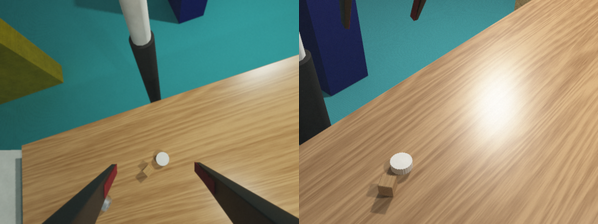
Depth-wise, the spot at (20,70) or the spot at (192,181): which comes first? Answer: The spot at (192,181)
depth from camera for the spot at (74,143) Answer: About 406 millimeters
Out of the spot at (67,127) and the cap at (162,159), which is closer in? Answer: The cap at (162,159)
